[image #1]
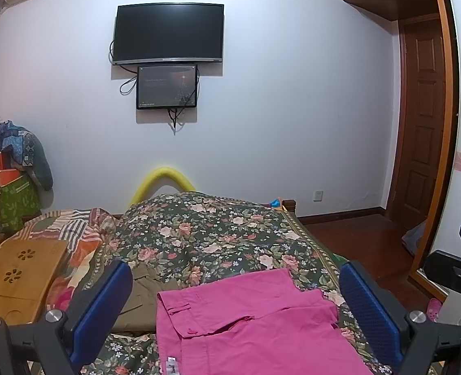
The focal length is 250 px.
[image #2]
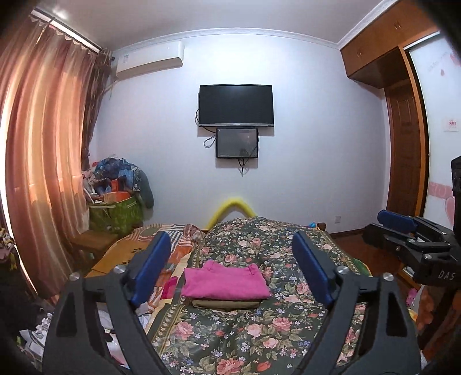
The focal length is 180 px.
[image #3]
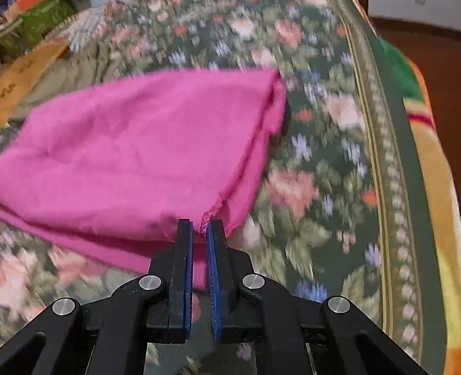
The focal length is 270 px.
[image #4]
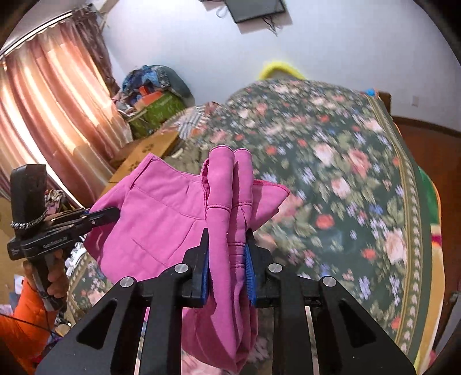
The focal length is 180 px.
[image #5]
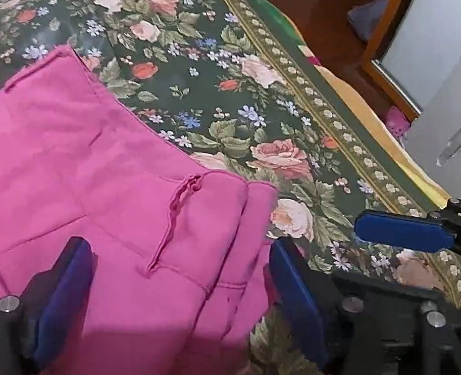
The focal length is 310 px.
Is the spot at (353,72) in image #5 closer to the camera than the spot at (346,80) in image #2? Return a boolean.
true
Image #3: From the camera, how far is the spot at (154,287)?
8 cm
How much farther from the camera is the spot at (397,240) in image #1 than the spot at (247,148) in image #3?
151 cm
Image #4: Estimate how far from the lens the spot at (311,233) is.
23 cm
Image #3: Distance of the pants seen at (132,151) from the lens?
24 cm
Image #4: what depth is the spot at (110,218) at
19 cm
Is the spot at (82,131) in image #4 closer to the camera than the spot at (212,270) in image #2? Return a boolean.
false
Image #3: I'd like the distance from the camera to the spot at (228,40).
37 cm
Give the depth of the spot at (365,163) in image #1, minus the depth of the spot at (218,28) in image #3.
173 cm
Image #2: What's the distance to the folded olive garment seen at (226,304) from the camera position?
43 cm
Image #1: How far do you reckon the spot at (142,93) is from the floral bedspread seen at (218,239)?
115 cm
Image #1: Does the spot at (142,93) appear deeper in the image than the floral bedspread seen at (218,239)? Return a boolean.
true
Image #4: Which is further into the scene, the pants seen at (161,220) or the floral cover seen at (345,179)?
the floral cover
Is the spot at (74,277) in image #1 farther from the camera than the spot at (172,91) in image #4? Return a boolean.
false
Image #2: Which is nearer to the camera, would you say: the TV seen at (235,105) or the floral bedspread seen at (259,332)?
the floral bedspread
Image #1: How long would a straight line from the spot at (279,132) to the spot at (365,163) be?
97 cm
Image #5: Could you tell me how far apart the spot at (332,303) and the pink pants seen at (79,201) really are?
11 cm
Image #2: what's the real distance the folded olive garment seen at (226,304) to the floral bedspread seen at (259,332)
14 cm
